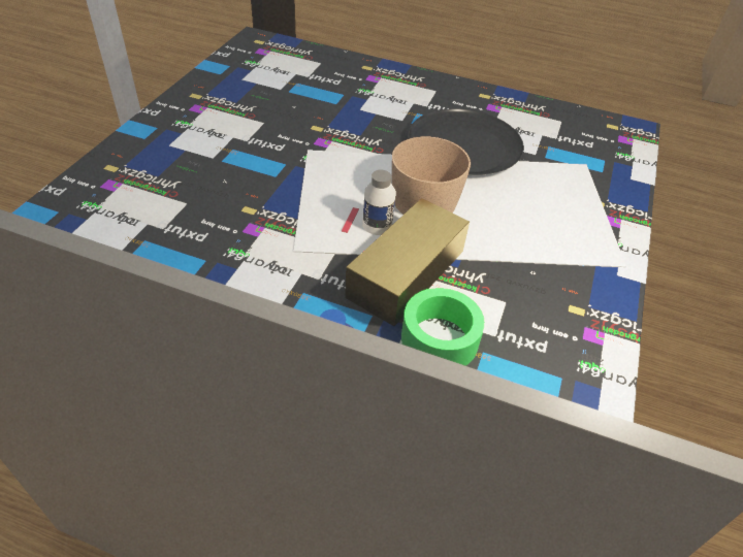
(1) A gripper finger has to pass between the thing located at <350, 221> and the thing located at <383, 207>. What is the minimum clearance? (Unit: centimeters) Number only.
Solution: 1.5
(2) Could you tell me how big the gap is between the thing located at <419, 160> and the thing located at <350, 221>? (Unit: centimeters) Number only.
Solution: 6.1
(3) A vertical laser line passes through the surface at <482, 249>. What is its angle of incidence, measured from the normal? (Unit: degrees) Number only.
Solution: 0
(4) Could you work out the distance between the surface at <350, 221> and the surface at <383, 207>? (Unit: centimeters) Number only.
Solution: 7.8
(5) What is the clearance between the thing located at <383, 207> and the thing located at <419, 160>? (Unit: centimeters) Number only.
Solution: 1.9
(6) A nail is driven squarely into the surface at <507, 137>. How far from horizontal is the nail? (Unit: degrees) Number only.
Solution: 65
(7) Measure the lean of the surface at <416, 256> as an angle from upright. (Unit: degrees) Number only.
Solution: 90
